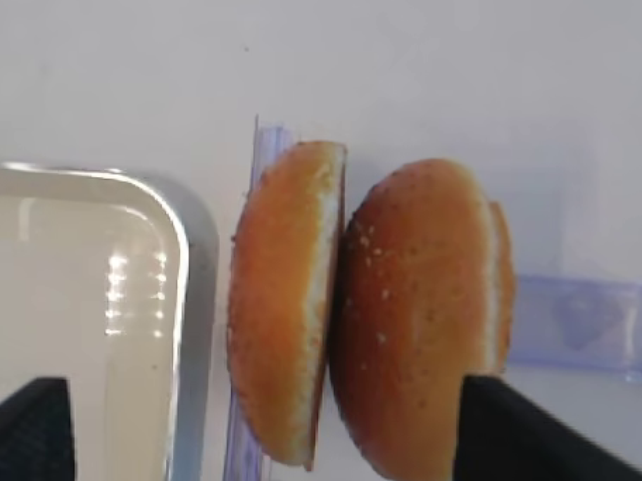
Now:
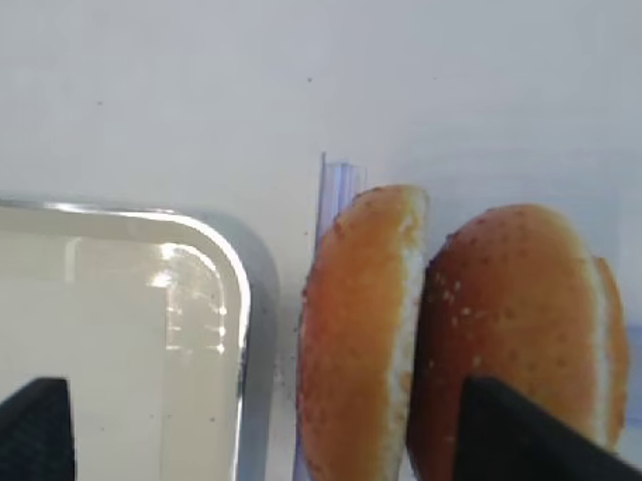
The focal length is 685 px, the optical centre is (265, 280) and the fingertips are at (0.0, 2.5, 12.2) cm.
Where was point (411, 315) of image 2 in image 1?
[326, 251]
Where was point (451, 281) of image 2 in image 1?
[366, 227]
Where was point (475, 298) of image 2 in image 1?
[385, 240]
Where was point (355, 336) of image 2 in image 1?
[276, 271]
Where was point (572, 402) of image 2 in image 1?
[464, 325]
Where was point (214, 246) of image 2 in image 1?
[155, 204]
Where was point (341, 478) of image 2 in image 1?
[264, 402]
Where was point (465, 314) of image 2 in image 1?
[377, 254]
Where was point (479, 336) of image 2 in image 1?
[387, 272]
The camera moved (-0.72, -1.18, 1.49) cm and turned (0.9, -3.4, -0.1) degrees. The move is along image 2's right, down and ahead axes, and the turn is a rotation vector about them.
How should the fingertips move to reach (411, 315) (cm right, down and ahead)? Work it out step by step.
Same point in image 1: (326, 251)
Lens distortion: small
With the camera's turn undone = (326, 251) rotated by (-0.9, 3.4, 0.1) degrees = (367, 262)
Disparity in y = 262 - 315 = -53 px
Pixels from centre = 262 - 280 = -18 px
Depth = (focal length · move down - pixels from centre · move ahead) / disparity = (685 · (-1.18) - (-18) · 1.49) / (-53) = (-808.3 - (-26.82)) / (-53) = -781.48 / (-53) = 14.7 cm
Right of the camera = (x - centre x) · depth / focal length = (411 - 265) · 14.7 / 685 = 3.1 cm
Down from the camera = (y - centre y) · depth / focal length = (315 - 280) · 14.7 / 685 = 0.8 cm
From the fingertips = (right, down, depth) - fingertips = (3.1, 0.8, 14.7) - (0.0, 2.5, 12.2) = (3.1, -1.7, 2.5) cm
Is that point where the fingertips would close? no
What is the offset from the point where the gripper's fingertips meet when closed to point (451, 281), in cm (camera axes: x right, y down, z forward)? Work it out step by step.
Same point in image 1: (366, 227)
Lens distortion: small
With the camera's turn undone = (366, 227) rotated by (-0.9, 3.4, 0.1) degrees = (408, 238)
Disparity in x = 408 - 451 = -43 px
Pixels from centre = 408 - 265 = 143 px
Depth = (focal length · move right - pixels from centre · move ahead) / disparity = (685 · (-0.72) - 143 · 1.49) / (-43) = (-493.2 - 213.07) / (-43) = -706.27 / (-43) = 16.4 cm
Right of the camera = (x - centre x) · depth / focal length = (451 - 265) · 16.4 / 685 = 4.5 cm
Down from the camera = (y - centre y) · depth / focal length = (281 - 280) · 16.4 / 685 = 0.0 cm
From the fingertips = (right, down, depth) - fingertips = (4.5, 0.0, 16.4) - (0.0, 2.5, 12.2) = (4.5, -2.5, 4.2) cm
Is that point where the fingertips would close? no
